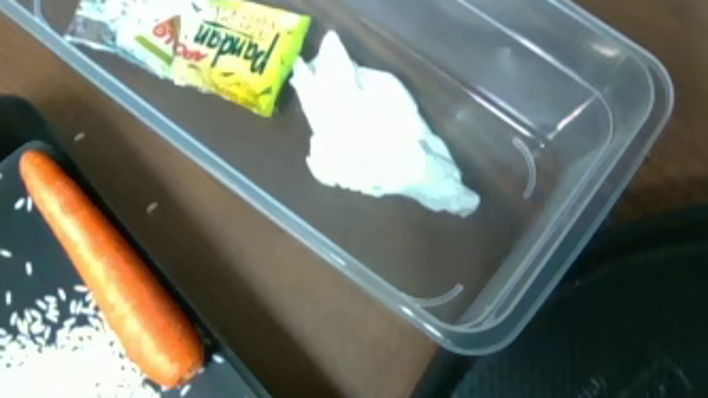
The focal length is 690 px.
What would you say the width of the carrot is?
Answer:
0.026 m
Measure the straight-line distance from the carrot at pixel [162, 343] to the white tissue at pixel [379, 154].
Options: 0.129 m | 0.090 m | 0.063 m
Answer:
0.129 m
